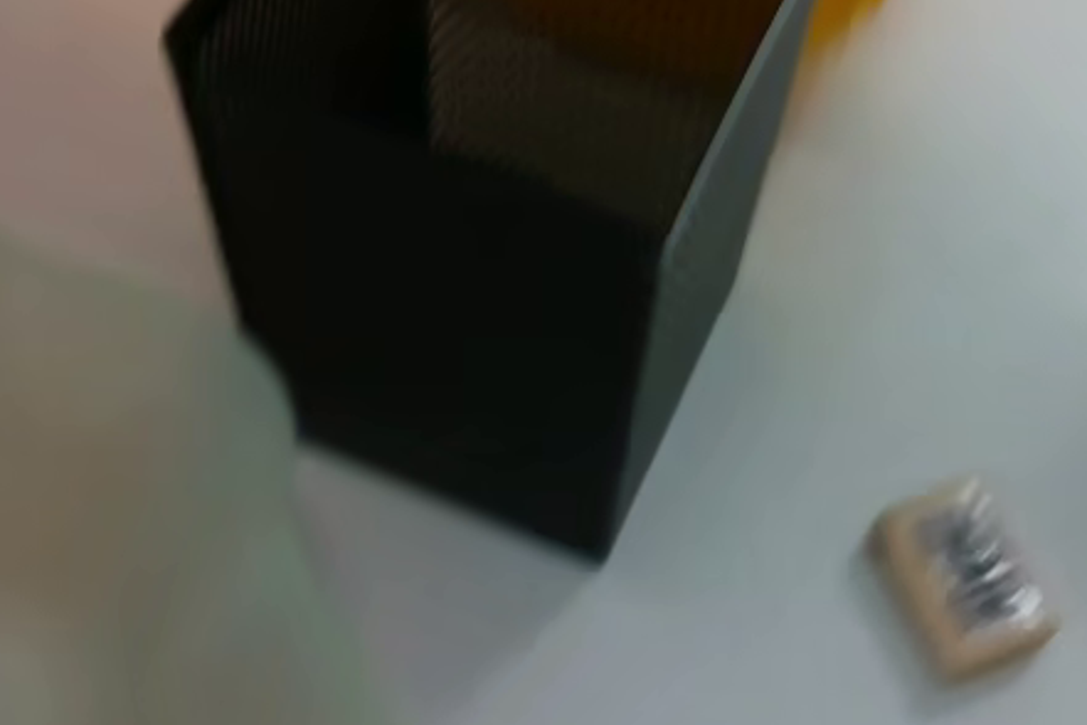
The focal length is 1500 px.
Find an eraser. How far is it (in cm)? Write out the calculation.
Position in the image: (969, 578)
Endpoints: (913, 496), (1004, 665)
Size in the image = √((1004 - 913)² + (665 - 496)²) = 192 px
Real size ≈ 3.4 cm
Distance from the camera = focal length × real size / size in the image = 1500 × 3.4 / 192 = 26.6 cm
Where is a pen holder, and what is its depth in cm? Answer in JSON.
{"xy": [486, 228], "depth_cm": 20.0}
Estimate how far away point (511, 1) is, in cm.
26.9
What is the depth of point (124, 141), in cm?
31.6
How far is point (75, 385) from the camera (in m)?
0.240
